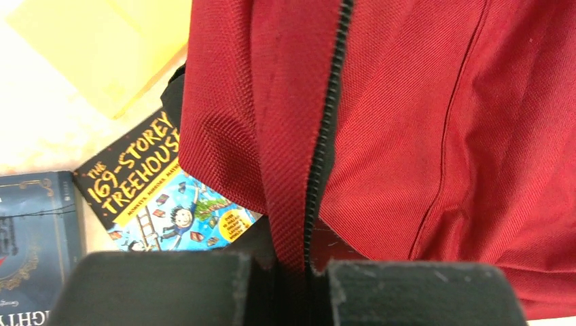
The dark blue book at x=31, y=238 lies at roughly 28 cm from the camera.
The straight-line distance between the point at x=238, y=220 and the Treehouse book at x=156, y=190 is 9 cm.
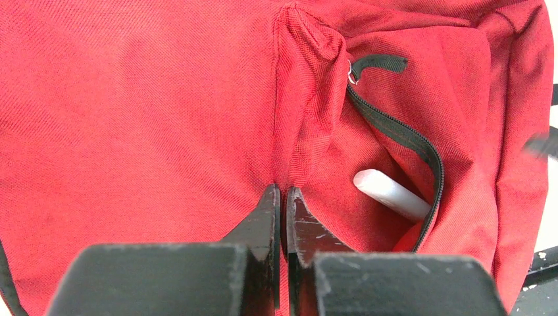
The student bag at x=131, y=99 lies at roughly 17 cm from the camera.
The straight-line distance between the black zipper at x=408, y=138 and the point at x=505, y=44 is 13 cm.
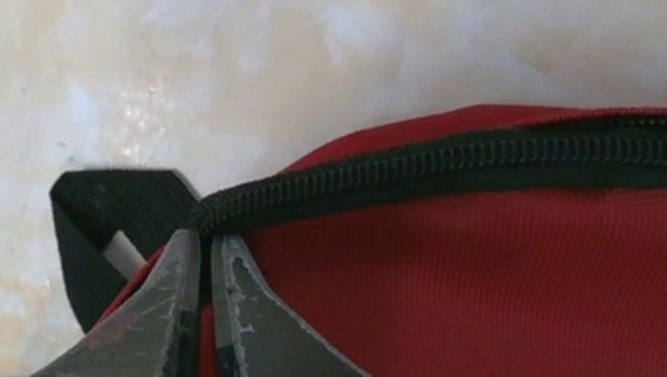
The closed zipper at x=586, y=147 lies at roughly 17 cm from the camera.
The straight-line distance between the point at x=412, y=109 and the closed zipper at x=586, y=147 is 5 cm.
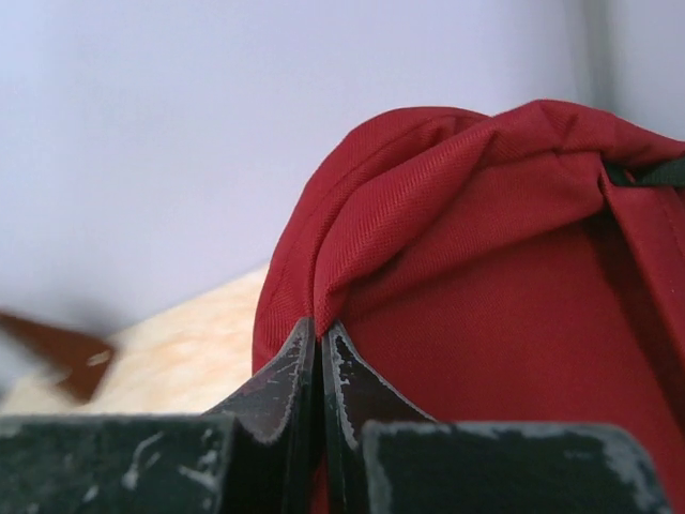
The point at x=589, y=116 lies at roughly 17 cm from the camera.
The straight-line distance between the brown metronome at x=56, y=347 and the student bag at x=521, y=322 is 76 cm.
